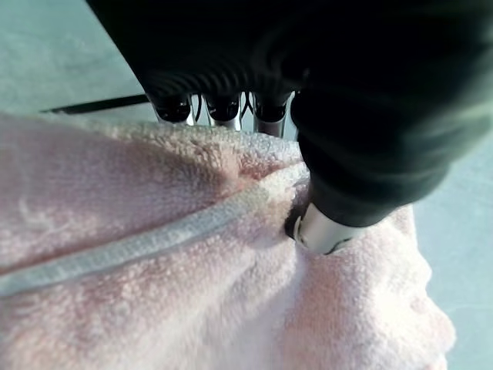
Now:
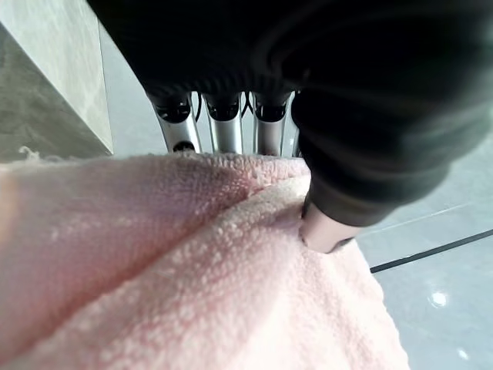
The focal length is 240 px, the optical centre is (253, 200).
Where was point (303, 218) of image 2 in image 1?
on the gripper
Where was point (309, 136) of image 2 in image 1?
on the gripper
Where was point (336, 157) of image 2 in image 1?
on the gripper
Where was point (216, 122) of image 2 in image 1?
on the gripper
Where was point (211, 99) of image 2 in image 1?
on the gripper
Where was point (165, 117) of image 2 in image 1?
on the gripper
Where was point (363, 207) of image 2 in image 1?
on the gripper
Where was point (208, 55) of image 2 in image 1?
on the gripper
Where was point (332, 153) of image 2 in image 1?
on the gripper
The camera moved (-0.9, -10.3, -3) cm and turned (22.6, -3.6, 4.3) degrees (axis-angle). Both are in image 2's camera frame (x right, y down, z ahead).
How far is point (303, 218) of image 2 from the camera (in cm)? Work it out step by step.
In image 1: it moves with the camera, so can't triangulate
Estimated depth ≈ 10.7 cm
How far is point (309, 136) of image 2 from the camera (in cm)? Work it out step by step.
In image 1: it moves with the camera, so can't triangulate
Estimated depth ≈ 6.7 cm
